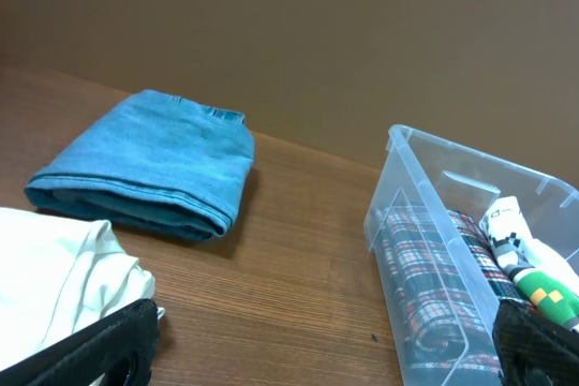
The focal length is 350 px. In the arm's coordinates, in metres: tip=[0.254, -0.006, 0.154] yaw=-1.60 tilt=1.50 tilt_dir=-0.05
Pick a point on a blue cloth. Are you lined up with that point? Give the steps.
Blue cloth: at (150, 172)
Going straight down, the gripper lands: below the picture
Gap right in the picture: about -0.139 m
Gap up in the picture: about 0.228 m
Picture right, in the arm's axes = (cos(yaw), sin(yaw)) = (cos(-1.60), sin(-1.60)) = (-0.029, -1.000)
Picture up, in the arm's axes = (-sin(yaw), cos(yaw)) = (1.000, -0.029)
Move = gap right * picture right + gap up * picture up = -0.139 * (-0.029, -1.000) + 0.228 * (1.000, -0.029) = (0.232, 0.132) m
Goal = tip + move = (0.254, -0.006) + (0.232, 0.132) = (0.486, 0.126) m
Length of the move = sqrt(0.232^2 + 0.132^2) = 0.267 m
Lined up (within 0.02 m)? 0.267 >= 0.02, so no
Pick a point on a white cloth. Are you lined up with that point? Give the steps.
White cloth: at (64, 278)
Going straight down, the gripper lands: below the picture
Gap right in the picture: about -0.131 m
Gap up in the picture: about 0.093 m
Picture right, in the arm's axes = (cos(yaw), sin(yaw)) = (cos(-1.60), sin(-1.60)) = (-0.029, -1.000)
Picture up, in the arm's axes = (-sin(yaw), cos(yaw)) = (1.000, -0.029)
Move = gap right * picture right + gap up * picture up = -0.131 * (-0.029, -1.000) + 0.093 * (1.000, -0.029) = (0.097, 0.128) m
Goal = tip + move = (0.254, -0.006) + (0.097, 0.128) = (0.351, 0.122) m
Length of the move = sqrt(0.097^2 + 0.128^2) = 0.161 m
Lined up (within 0.02 m)? 0.161 >= 0.02, so no
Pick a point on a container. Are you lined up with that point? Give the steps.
Container: at (441, 176)
Going straight down, the gripper lands: below the picture
Gap right in the picture: about 0.176 m
Gap up in the picture: about 0.336 m
Picture right, in the arm's axes = (cos(yaw), sin(yaw)) = (cos(-1.60), sin(-1.60)) = (-0.029, -1.000)
Picture up, in the arm's axes = (-sin(yaw), cos(yaw)) = (1.000, -0.029)
Move = gap right * picture right + gap up * picture up = 0.176 * (-0.029, -1.000) + 0.336 * (1.000, -0.029) = (0.331, -0.186) m
Goal = tip + move = (0.254, -0.006) + (0.331, -0.186) = (0.585, -0.192) m
Length of the move = sqrt(0.331^2 + (-0.186)^2) = 0.380 m
Lined up (within 0.02 m)? 0.380 >= 0.02, so no
